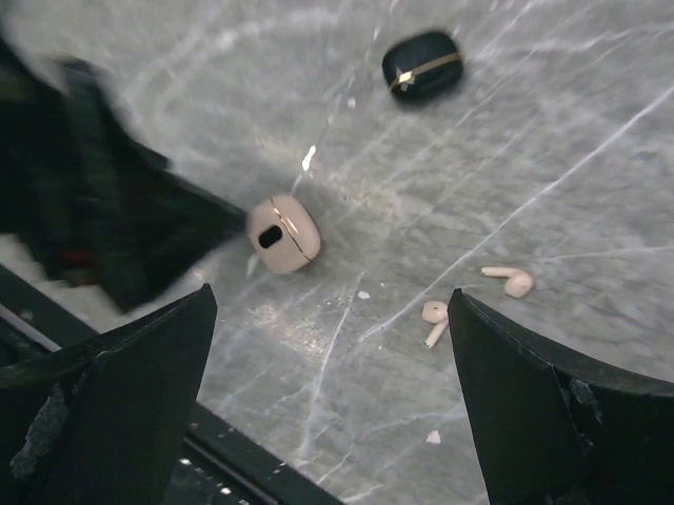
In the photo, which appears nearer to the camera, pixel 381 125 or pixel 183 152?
pixel 381 125

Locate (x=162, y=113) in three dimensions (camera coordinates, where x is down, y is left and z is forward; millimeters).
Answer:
(-114, 151, 342)

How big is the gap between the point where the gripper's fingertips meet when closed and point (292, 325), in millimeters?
162

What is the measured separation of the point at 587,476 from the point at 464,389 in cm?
6.6

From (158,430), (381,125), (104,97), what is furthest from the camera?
(381,125)

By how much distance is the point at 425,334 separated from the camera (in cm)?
28.3

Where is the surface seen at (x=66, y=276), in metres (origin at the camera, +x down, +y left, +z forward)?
(0.011, 0.123, 0.181)

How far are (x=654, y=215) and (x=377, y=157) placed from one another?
184 mm

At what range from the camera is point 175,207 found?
19.3cm

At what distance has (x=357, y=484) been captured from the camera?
0.284 metres

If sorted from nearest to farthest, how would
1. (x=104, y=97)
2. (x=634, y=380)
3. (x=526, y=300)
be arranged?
(x=634, y=380) < (x=104, y=97) < (x=526, y=300)

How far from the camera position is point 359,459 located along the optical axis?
0.936ft

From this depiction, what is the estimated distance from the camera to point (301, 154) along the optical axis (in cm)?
31.3

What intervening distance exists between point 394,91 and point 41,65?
1.074 feet

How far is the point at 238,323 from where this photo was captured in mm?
312

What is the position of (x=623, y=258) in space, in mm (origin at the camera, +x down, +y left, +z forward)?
(5, -179, 262)

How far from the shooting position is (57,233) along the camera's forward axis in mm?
172

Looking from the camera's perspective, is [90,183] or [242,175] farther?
[242,175]

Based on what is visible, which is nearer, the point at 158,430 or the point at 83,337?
the point at 158,430

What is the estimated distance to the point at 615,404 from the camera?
0.058 m

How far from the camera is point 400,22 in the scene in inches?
12.05

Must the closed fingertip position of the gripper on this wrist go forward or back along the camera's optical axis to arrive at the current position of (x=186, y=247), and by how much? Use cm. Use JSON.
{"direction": "forward", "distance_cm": 5.8}

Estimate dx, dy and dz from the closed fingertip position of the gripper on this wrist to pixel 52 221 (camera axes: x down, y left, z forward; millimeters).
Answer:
(-30, 116, 20)

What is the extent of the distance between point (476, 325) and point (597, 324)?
191mm

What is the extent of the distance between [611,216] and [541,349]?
0.222 metres

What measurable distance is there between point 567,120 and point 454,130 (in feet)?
0.243

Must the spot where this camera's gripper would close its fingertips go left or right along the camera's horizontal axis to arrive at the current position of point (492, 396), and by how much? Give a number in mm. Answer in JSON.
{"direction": "right", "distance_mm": 43}
